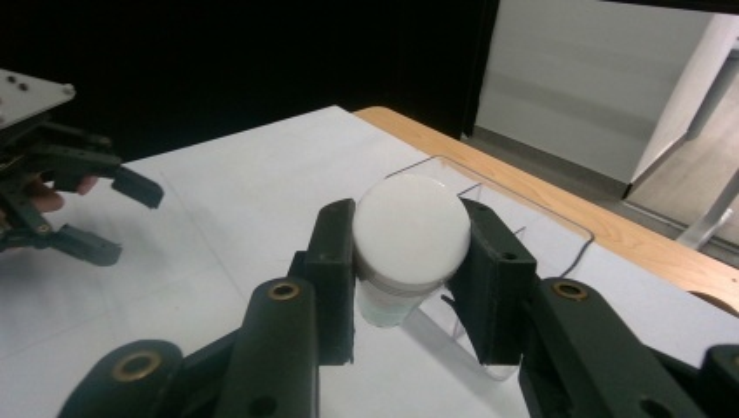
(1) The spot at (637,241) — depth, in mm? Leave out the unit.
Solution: 398
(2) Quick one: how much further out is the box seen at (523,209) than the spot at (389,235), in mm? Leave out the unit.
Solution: 170
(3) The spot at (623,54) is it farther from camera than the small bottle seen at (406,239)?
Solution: yes
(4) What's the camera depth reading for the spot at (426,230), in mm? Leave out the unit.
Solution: 89
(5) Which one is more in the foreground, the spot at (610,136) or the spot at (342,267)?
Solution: spot at (342,267)
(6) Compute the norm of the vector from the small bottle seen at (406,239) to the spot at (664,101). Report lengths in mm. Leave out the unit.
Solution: 1583
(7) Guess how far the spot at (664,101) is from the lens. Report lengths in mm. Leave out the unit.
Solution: 1268
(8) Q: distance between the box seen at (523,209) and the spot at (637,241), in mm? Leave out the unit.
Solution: 229
